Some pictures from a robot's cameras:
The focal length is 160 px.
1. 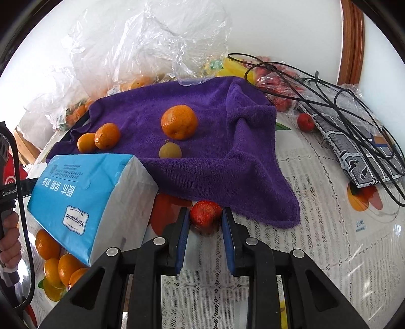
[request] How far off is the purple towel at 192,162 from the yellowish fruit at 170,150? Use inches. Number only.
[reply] 1.7
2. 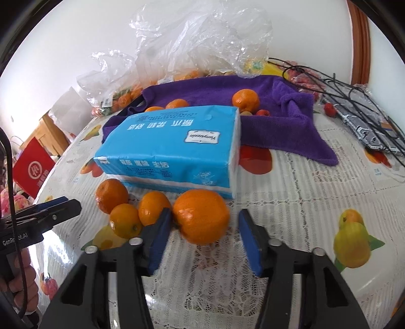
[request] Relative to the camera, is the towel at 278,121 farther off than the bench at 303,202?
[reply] yes
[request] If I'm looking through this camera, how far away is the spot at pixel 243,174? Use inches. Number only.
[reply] 6.5
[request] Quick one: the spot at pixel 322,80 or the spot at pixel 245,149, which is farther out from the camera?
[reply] spot at pixel 322,80
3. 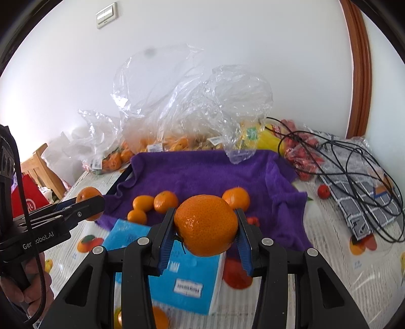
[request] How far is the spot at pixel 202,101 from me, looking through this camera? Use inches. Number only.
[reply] 10.5
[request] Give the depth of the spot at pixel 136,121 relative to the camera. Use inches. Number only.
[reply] 11.4
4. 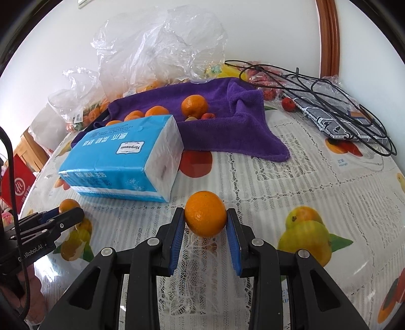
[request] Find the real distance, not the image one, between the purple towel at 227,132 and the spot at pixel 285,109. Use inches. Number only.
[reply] 6.3
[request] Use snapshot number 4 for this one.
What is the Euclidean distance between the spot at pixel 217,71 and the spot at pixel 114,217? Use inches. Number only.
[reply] 14.1
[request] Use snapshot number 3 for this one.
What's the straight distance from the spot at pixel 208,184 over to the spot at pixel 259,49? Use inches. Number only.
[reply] 15.0
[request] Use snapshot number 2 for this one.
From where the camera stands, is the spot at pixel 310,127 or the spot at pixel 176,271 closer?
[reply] spot at pixel 176,271
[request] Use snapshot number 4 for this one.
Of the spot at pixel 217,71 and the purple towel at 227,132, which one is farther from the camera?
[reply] spot at pixel 217,71
